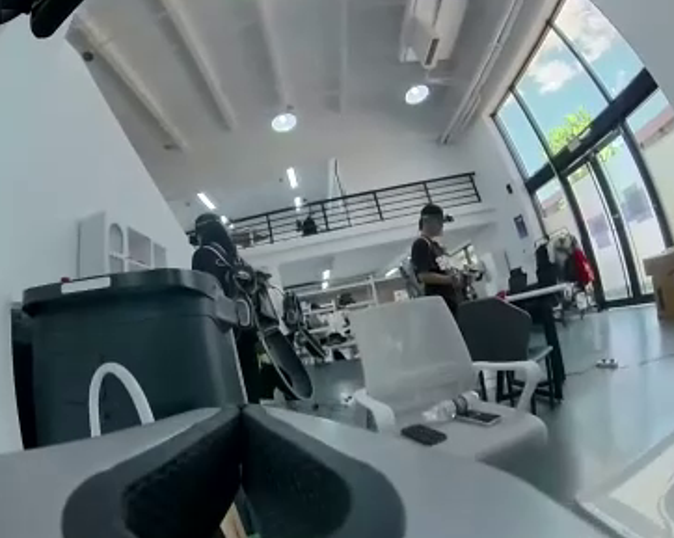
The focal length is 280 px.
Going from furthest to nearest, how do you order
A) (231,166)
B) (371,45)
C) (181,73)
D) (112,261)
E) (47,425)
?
1. (231,166)
2. (371,45)
3. (181,73)
4. (112,261)
5. (47,425)

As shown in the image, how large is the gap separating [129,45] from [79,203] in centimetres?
387.1

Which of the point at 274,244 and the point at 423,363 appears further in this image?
the point at 274,244

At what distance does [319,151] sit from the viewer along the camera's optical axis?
576.8 centimetres

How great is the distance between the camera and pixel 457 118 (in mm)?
5594

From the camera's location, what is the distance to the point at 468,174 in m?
6.090

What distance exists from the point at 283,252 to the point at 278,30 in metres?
3.969

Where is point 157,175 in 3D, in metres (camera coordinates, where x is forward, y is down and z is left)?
(5.010, -2.078, 3.742)

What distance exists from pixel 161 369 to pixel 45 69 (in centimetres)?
106.1

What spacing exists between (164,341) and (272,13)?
5.022m

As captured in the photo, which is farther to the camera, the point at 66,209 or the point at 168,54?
the point at 168,54

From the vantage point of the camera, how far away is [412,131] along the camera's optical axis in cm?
620.6

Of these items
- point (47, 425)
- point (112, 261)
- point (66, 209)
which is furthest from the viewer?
point (112, 261)

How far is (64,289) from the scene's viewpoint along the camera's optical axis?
412 mm

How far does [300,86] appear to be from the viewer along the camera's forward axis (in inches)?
192.29

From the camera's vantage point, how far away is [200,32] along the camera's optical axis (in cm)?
337.4

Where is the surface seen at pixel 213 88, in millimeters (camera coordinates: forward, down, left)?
(4256, -3365, 2047)

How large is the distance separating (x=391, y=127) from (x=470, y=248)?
123.21 inches

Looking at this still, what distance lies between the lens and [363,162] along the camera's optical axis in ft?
19.522

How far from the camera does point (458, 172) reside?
20.100 ft

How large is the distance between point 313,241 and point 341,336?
1.924 metres

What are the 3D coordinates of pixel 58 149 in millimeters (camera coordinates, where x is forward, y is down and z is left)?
(1197, -856, 1813)
